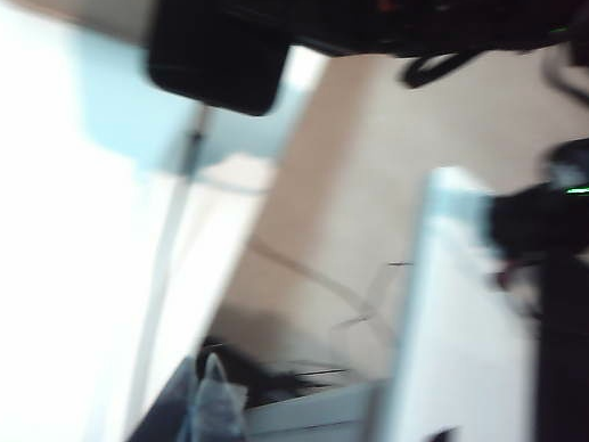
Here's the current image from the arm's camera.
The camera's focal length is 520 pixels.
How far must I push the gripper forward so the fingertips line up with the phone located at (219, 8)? Something like 220 millimeters.
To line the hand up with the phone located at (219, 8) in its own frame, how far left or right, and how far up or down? You'd move 9 millimeters to the left and 21 millimeters up.
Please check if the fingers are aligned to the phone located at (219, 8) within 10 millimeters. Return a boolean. false
